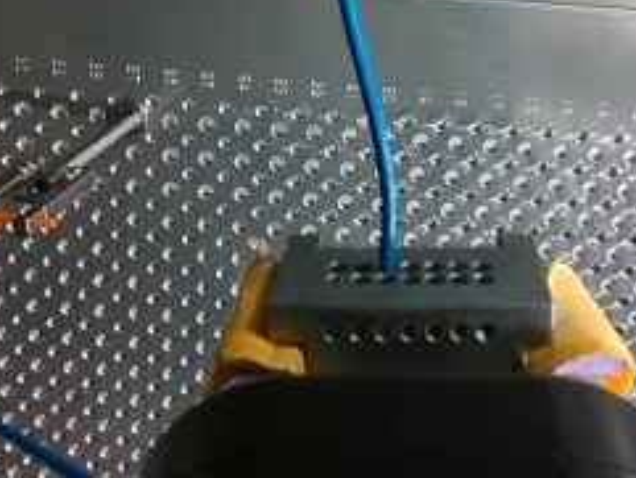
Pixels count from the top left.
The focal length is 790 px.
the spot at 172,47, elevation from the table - 0 millimeters
